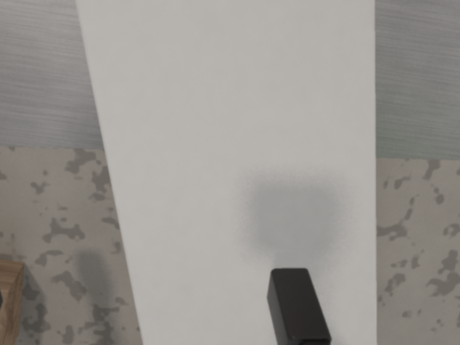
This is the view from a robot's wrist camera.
Which way should I jog the tool to line it up with the box seen at (239, 160), left or right?
Going by the photo, right.

how far in front of the tool tip is the box seen at (239, 160), along the approach
It's 4.8 centimeters.

Check the distance from my fingertips to the spot at pixel (200, 287).
5.7 centimeters from the fingertips.

Is the fingertip distance to the spot at pixel (296, 70) shorter than 5 centimeters?
No

my fingertips and the spot at pixel (115, 194): how far apart?
Estimated at 4.6 centimeters.

